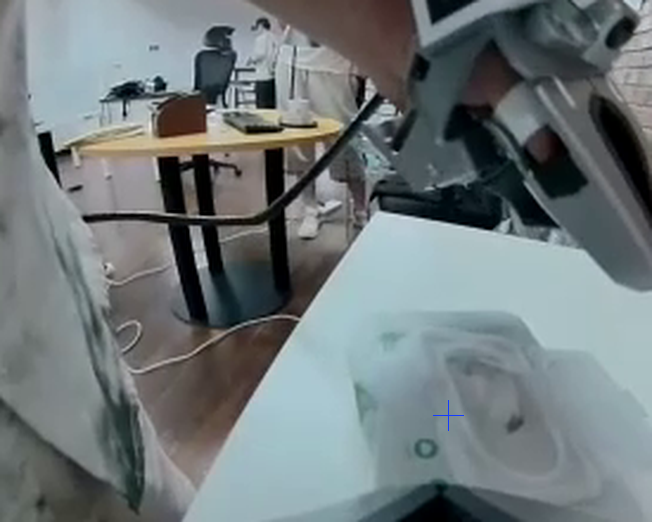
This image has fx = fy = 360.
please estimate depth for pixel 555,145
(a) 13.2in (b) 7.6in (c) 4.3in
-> c
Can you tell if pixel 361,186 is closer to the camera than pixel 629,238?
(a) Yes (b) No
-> b
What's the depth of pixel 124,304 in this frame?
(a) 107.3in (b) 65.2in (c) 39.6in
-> b
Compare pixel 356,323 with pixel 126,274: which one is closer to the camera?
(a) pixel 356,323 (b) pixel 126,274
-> a
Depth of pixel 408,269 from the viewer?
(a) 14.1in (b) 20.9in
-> a
